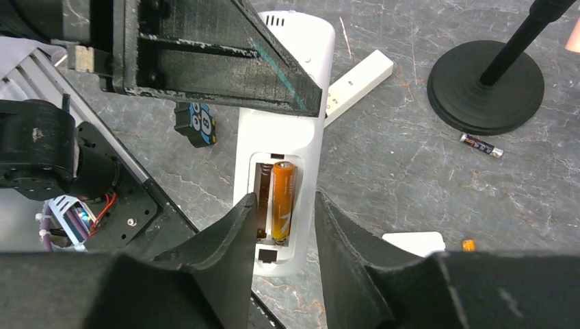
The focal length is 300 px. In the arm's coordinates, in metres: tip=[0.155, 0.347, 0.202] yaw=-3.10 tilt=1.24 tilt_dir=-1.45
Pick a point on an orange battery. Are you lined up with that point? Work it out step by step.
Orange battery: at (282, 171)
Going straight down, the gripper lands at: (286, 199)
Offset right in the image ≈ 0.000 m
Offset up in the image ≈ 0.012 m
Image right, in the arm's axes = (cos(yaw), sin(yaw)) = (cos(-3.10), sin(-3.10)) = (-0.999, -0.042)
Image up, in the arm's axes = (-sin(yaw), cos(yaw)) = (0.042, -0.999)
Move = offset right · image right + offset up · image up = 0.000 · (-0.999, -0.042) + 0.012 · (0.042, -0.999) = (0.001, -0.012) m
Goal = tip + move = (0.155, 0.347) + (0.001, -0.012) = (0.156, 0.335) m
Length of the move = √(0.001² + (-0.012)²) = 0.012 m
Lined up (within 0.02 m)? 0.012 < 0.02, so yes
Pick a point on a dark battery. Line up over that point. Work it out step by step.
Dark battery: at (468, 140)
Going straight down, the gripper lands at: (286, 199)
Offset right in the image ≈ 0.160 m
Offset up in the image ≈ 0.097 m
Image right, in the arm's axes = (cos(yaw), sin(yaw)) = (cos(-3.10), sin(-3.10)) = (-0.999, -0.042)
Image up, in the arm's axes = (-sin(yaw), cos(yaw)) = (0.042, -0.999)
Move = offset right · image right + offset up · image up = 0.160 · (-0.999, -0.042) + 0.097 · (0.042, -0.999) = (-0.156, -0.104) m
Goal = tip + move = (0.155, 0.347) + (-0.156, -0.104) = (-0.001, 0.243) m
Length of the move = √((-0.156)² + (-0.104)²) = 0.187 m
Lined up before moving (within 0.02 m)? 0.187 ≥ 0.02, so no
